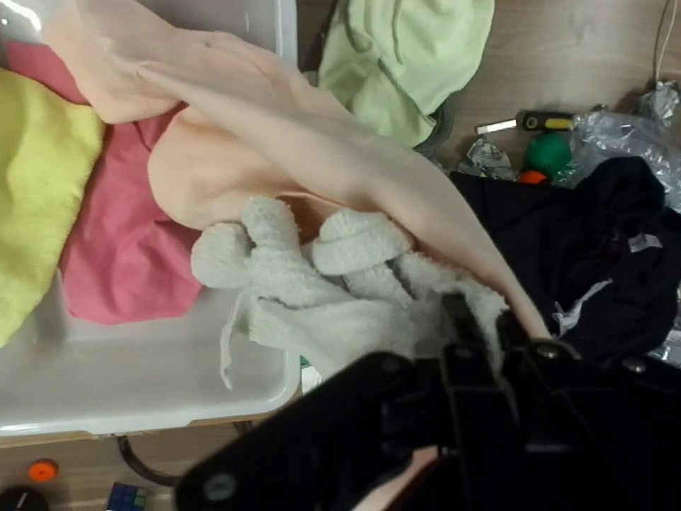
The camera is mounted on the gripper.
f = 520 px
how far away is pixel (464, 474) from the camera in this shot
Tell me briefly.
Around 0.078m.
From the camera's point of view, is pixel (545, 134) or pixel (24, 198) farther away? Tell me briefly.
Pixel (545, 134), I'd say.
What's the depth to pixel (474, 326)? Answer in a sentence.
Its depth is about 0.143m.
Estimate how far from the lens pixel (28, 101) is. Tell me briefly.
About 0.416m from the camera.
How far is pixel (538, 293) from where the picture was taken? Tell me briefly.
Roughly 0.723m.
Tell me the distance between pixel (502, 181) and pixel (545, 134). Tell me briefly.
approx 0.120m
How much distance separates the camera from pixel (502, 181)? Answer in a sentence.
I'd say 0.712m.
